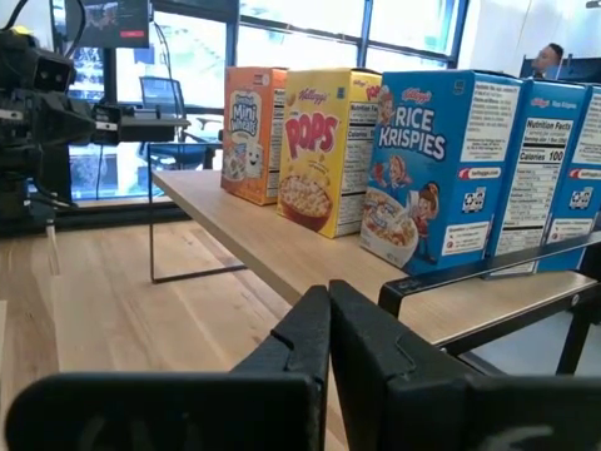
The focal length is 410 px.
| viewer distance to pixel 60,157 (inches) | 39.5 |
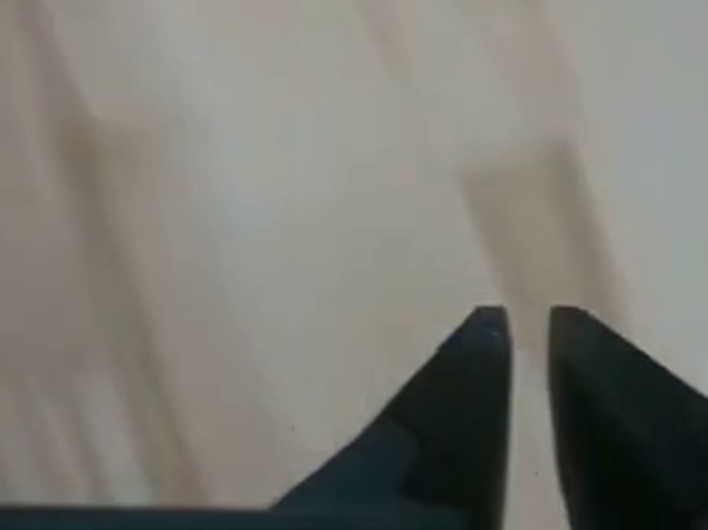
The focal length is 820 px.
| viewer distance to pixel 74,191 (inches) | 8.3 |
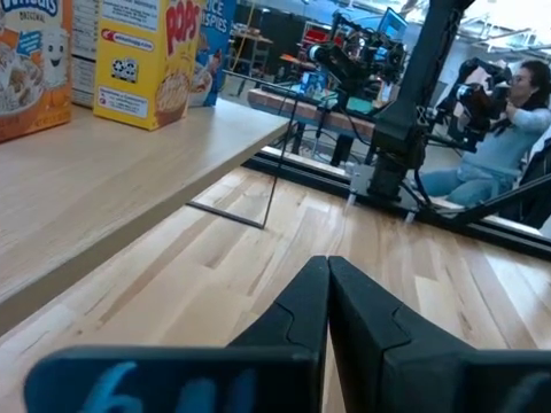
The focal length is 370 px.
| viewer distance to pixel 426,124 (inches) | 23.6 |
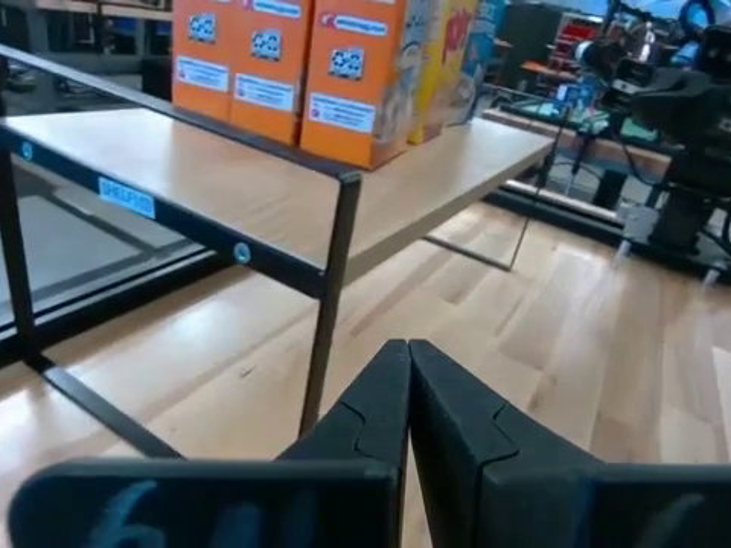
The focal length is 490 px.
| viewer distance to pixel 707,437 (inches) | 13.8 |
